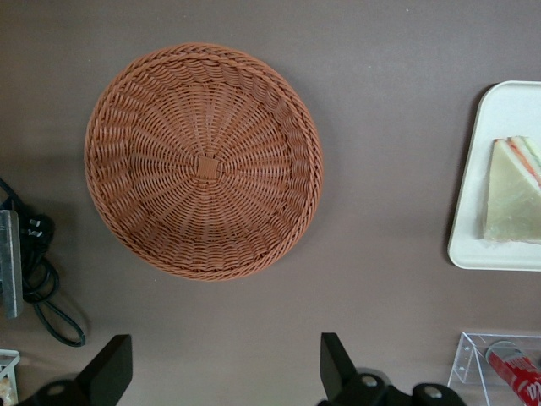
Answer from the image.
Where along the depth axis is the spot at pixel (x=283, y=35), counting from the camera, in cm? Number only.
40.6
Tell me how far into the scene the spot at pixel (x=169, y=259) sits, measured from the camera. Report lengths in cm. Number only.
45.1
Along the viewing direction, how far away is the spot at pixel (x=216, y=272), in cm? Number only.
44.6
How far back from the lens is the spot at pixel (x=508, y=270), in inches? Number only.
19.5
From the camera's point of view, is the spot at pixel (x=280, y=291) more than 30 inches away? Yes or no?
no
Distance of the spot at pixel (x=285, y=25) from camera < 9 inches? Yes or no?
no
